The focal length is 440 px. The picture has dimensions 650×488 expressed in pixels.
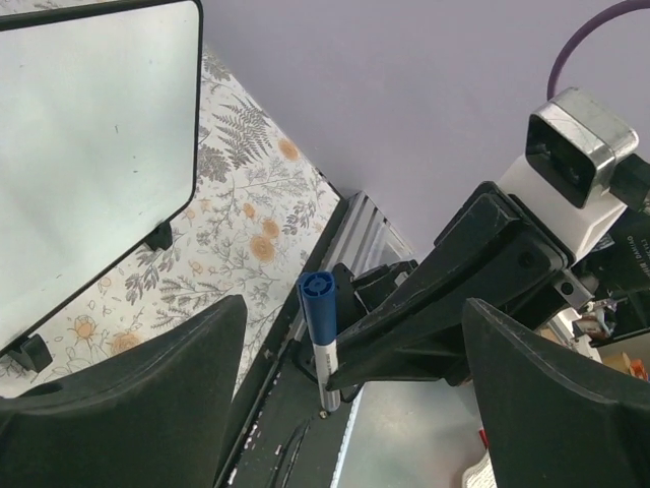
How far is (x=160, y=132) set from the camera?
1.273 ft

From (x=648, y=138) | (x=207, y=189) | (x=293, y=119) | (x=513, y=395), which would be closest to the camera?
(x=513, y=395)

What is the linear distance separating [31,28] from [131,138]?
113 millimetres

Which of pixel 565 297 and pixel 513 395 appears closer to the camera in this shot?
pixel 513 395

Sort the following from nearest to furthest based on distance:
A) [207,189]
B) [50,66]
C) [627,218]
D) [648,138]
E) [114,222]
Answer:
[627,218] < [50,66] < [114,222] < [207,189] < [648,138]

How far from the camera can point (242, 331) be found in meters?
0.143

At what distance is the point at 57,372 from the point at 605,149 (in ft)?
1.310

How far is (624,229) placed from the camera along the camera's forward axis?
8.84 inches

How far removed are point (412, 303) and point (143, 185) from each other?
0.931 feet

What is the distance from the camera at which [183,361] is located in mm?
96

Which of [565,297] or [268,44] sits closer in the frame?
[565,297]

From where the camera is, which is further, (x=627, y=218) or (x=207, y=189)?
(x=207, y=189)

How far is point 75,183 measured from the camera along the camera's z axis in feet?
1.047

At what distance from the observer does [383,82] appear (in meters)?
0.709

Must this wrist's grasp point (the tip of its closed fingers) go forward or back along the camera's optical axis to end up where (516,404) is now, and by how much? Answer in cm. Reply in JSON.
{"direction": "back", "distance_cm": 5.6}

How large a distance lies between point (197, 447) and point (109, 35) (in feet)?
0.943

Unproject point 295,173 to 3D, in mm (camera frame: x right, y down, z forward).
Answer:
(-46, -113, 711)

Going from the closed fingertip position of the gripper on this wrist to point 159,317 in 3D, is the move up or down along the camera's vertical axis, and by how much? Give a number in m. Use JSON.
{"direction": "down", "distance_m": 0.051}

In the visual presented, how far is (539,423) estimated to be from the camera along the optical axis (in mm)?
81

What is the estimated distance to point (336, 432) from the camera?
52.2cm

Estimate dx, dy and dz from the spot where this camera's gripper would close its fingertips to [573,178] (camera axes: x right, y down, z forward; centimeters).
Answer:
(10.1, -5.0, 3.9)

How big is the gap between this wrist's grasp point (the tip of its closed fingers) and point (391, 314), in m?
0.069

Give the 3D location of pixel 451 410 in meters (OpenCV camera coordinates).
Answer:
(0.219, 0.287, 0.734)

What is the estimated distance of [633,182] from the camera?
17.4 centimetres

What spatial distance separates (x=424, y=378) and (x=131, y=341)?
28.6cm

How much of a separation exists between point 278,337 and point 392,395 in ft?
0.710

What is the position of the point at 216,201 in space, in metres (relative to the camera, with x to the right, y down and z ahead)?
(-0.134, -0.053, 0.562)
